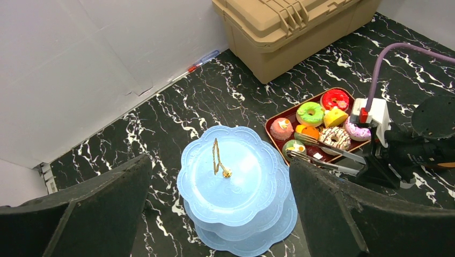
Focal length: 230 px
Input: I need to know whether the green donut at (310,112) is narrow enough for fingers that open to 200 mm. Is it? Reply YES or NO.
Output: YES
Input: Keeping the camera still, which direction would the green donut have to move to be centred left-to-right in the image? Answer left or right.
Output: left
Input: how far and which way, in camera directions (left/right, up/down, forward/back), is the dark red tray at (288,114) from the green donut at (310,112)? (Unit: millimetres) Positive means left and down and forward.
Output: 49, 4, 27
